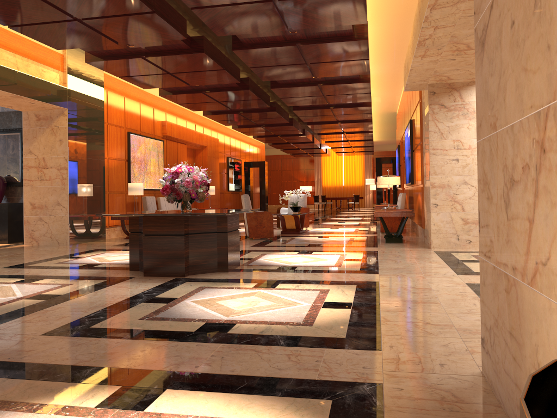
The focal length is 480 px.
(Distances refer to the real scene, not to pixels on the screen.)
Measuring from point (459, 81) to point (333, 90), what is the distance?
11.6ft

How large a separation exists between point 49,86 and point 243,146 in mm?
13904

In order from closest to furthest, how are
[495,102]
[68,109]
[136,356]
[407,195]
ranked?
[495,102], [136,356], [68,109], [407,195]

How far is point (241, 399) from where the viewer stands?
221cm

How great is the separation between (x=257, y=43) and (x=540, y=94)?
6.60 meters

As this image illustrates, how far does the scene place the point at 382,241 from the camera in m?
9.29

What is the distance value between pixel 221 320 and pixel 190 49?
5526mm

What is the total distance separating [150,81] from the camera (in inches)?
386

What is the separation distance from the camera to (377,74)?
43.1 feet

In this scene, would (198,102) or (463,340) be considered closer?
(463,340)

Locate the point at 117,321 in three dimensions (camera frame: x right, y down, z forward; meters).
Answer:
(-1.22, 1.00, 3.65)

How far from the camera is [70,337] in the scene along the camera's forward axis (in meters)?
3.24

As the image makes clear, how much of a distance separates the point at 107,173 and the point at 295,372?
31.5ft

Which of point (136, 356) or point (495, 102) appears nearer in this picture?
point (495, 102)

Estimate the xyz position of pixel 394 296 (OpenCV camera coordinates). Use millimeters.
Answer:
(1046, 965, 4364)

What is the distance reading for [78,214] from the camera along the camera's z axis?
9.94 meters

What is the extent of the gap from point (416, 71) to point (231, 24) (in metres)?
2.79

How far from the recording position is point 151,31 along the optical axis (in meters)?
6.82

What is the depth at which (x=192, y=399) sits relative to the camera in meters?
2.22

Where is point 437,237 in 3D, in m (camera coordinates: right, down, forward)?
(2.62, 0.79, 7.94)

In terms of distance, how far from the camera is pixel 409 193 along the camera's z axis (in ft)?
39.7

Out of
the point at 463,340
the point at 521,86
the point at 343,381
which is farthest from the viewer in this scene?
the point at 463,340

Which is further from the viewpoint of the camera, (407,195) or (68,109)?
(407,195)
